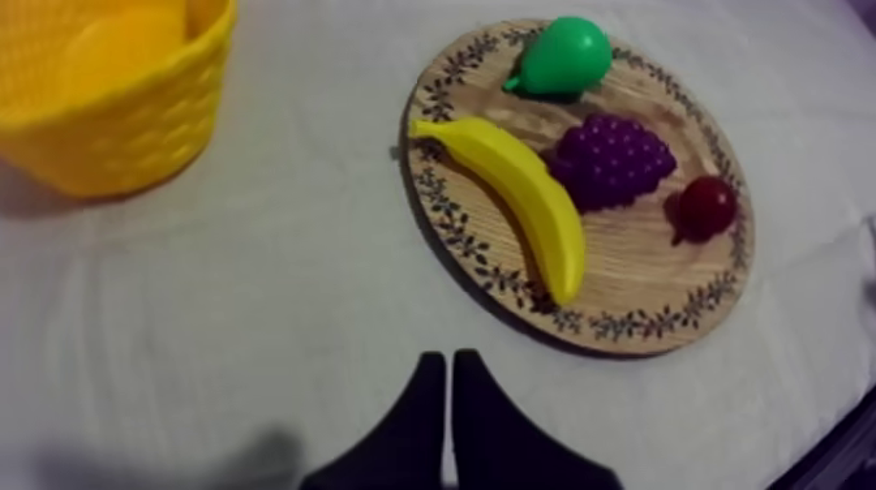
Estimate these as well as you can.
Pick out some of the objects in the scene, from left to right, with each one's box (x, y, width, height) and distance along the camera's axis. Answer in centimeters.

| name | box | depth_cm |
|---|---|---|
| yellow plastic basket | [0, 0, 236, 197] | 25.2 |
| round wooden plate | [405, 20, 348, 336] | 35.3 |
| yellow toy banana | [409, 117, 176, 188] | 32.7 |
| green toy pear | [503, 17, 110, 78] | 37.5 |
| purple toy grapes | [546, 113, 131, 99] | 34.1 |
| red toy cherry | [677, 176, 61, 65] | 36.0 |

